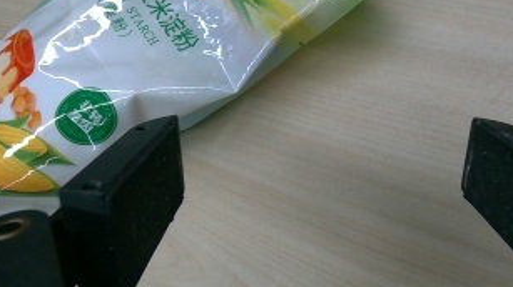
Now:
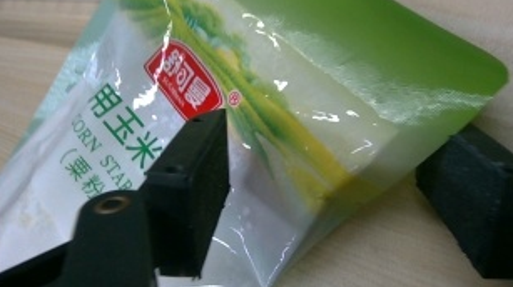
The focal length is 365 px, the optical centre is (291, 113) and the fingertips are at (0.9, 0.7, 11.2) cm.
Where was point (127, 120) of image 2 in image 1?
out of view
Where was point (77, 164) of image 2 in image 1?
[110, 7]
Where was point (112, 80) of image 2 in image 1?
out of view
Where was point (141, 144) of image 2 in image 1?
[158, 5]
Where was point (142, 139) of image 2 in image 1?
[159, 2]
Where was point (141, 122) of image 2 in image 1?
out of view
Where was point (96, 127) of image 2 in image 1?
out of view
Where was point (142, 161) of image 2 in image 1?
[158, 15]
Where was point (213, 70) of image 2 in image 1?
out of view
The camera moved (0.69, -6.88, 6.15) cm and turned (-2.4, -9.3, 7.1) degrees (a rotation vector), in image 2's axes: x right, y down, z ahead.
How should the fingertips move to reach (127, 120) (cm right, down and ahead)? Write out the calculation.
Same point in image 1: out of view, so can't triangulate
Estimated depth ≈ 13.4 cm
Right of the camera = (x - centre x) × depth / focal length = (127 - 291) × 13.4 / 365 = -6.0 cm
Down from the camera = (y - centre y) × depth / focal length = (120 - 113) × 13.4 / 365 = 0.3 cm
Offset = (right, down, depth) - fingertips = (-6.0, 0.3, 13.4) - (0.9, 0.7, 11.2) = (-6.9, -0.4, 2.2) cm
Would closing now pinch that exact spot? no
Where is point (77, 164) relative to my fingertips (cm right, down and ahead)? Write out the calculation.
Same point in image 1: (110, 7)
Lens distortion: small
Without the rotation = (110, 7) rotated by (2.4, 9.3, -7.1) degrees = (166, 16)
Shift in y = 16 - 164 = -148 px
Pixels from centre = 16 - 113 = -97 px
Depth = (focal length × move down - pixels from centre × move ahead) / shift = (365 × (-6.88) - (-97) × 6.15) / (-148) = (-2511.2 - (-596.55)) / (-148) = -1914.65 / (-148) = 12.9 cm
Right of the camera = (x - centre x) × depth / focal length = (77 - 291) × 12.9 / 365 = -7.6 cm
Down from the camera = (y - centre y) × depth / focal length = (164 - 113) × 12.9 / 365 = 1.8 cm
Offset = (right, down, depth) - fingertips = (-7.6, 1.8, 12.9) - (0.9, 0.7, 11.2) = (-8.5, 1.1, 1.7) cm
Would closing now pinch that exact spot? no
